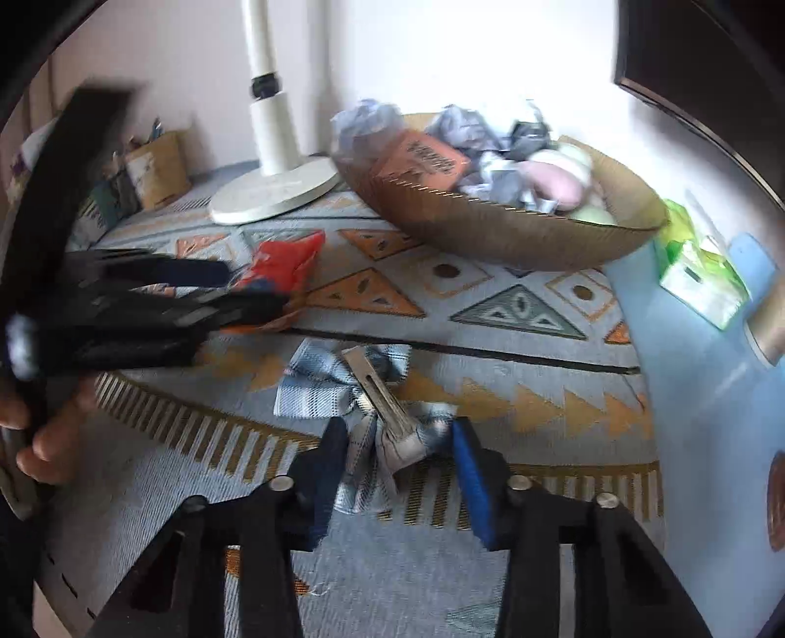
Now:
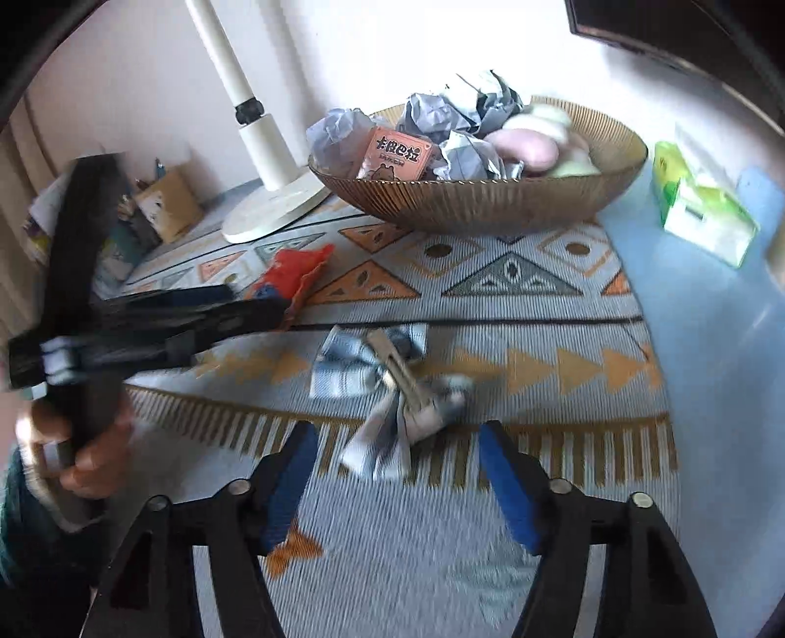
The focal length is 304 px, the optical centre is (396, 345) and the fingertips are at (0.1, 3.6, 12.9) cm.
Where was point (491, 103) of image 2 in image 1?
[525, 132]
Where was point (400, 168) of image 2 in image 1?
[430, 176]
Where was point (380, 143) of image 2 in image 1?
[411, 147]
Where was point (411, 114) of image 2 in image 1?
[444, 124]
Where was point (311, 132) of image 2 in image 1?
[340, 119]
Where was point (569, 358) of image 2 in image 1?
[574, 401]
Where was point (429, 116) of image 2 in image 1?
[460, 131]
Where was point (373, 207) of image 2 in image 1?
[394, 211]
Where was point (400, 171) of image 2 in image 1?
[430, 180]
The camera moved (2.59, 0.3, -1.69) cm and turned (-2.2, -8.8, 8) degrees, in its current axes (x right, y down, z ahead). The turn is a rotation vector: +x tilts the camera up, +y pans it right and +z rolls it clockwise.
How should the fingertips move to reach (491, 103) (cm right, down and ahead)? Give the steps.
In image 1: (525, 132)
Lens distortion: large, but it has little effect on this depth
Corrected for the turn = (525, 132) rotated by (2.2, 8.8, -8) degrees = (553, 76)
Disparity in x = 553 - 491 = 62 px
Pixels from centre = 553 - 396 = 157 px
Depth = (focal length × move right - pixels from centre × move ahead) / disparity = (304 × 2.59 - 157 × (-1.69)) / 62 = (787.36 - (-265.33)) / 62 = 1052.69 / 62 = 17.0 cm
Right of the camera ≈ 7.3 cm
Down from the camera ≈ -18.7 cm
Offset = (right, down, depth) - fingertips = (7.3, -18.7, 17.0) - (0.1, 3.6, 12.9) = (7.2, -22.3, 4.1) cm
Is that point where the fingertips would close? no
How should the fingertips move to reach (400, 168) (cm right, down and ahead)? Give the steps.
In image 1: (430, 176)
Lens distortion: large, but it has little effect on this depth
Corrected for the turn = (430, 176) rotated by (2.2, 8.8, -8) degrees = (453, 150)
Disparity in x = 453 - 400 = 53 px
Pixels from centre = 453 - 396 = 57 px
Depth = (focal length × move right - pixels from centre × move ahead) / disparity = (304 × 2.59 - 57 × (-1.69)) / 53 = (787.36 - (-96.33)) / 53 = 883.69 / 53 = 16.7 cm
Right of the camera ≈ 0.3 cm
Down from the camera ≈ -11.1 cm
Offset = (right, down, depth) - fingertips = (0.3, -11.1, 16.7) - (0.1, 3.6, 12.9) = (0.2, -14.7, 3.8) cm
Is that point where the fingertips would close? no
